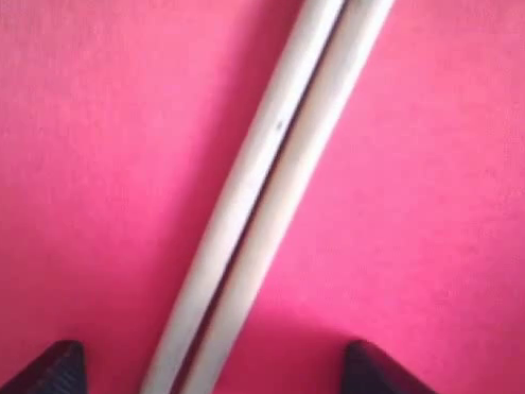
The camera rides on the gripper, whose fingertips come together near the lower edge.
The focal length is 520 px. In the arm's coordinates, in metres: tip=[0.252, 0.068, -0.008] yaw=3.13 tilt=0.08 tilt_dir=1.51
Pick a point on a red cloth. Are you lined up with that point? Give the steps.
Red cloth: pixel (57, 138)
Spot straight below the gripper: (218, 381)
Offset right in the image ≈ -0.033 m
Offset up in the image ≈ 0.054 m
Image right, in the arm's axes = (cos(yaw), sin(yaw)) = (cos(3.13), sin(3.13)) = (-1.000, 0.012)
Image up, in the arm's axes = (-sin(yaw), cos(yaw)) = (-0.012, -1.000)
Move = offset right × image right + offset up × image up = -0.033 × (-1.000, 0.012) + 0.054 × (-0.012, -1.000) = (0.032, -0.054) m
New position = tip + move = (0.252, 0.068) + (0.032, -0.054) = (0.284, 0.014) m
Distance to move = √(0.032² + (-0.054)²) = 0.063 m
Lined up (within 0.02 m)? 0.063 ≥ 0.02, so no
